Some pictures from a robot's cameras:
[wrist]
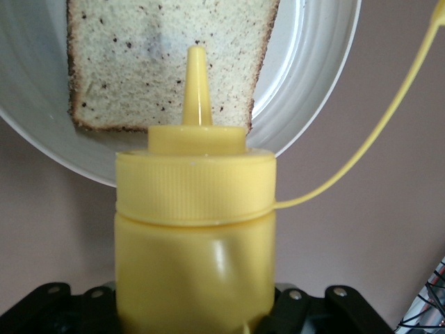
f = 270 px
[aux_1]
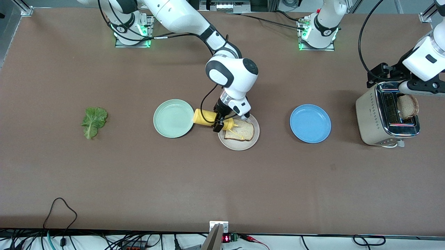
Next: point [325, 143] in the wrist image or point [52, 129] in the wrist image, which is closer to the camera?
Point [52, 129] in the wrist image is the nearer one.

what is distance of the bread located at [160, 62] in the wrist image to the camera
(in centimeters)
Looks like 14.5 centimetres.

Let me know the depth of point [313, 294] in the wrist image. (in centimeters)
38.2 centimetres from the camera.

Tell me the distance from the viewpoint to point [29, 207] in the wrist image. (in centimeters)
It's about 17.9 centimetres away.

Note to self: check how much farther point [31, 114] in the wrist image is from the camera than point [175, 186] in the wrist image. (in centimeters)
Point [31, 114] in the wrist image is farther by 6.0 centimetres.

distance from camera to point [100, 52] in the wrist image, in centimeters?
Maybe 13.4 centimetres.

